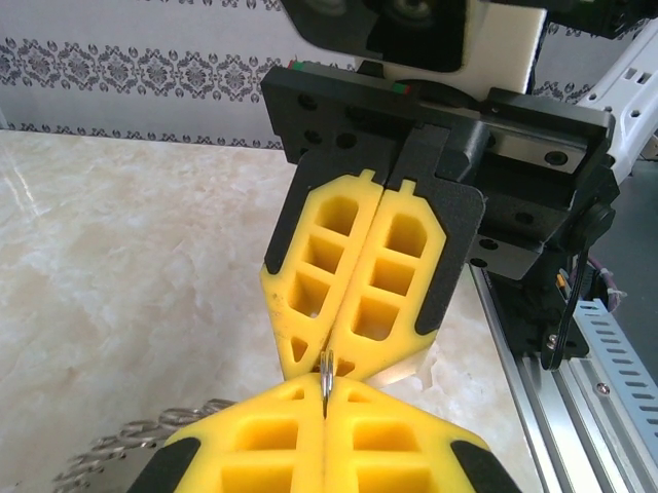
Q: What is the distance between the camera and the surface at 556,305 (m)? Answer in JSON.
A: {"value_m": 0.389}
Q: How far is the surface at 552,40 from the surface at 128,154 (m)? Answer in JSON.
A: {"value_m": 0.617}
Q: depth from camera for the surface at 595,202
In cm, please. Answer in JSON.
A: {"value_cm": 32.5}
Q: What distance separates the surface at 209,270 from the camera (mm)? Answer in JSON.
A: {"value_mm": 414}
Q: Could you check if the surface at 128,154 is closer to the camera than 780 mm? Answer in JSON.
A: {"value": true}
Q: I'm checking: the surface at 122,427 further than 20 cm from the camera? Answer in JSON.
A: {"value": true}
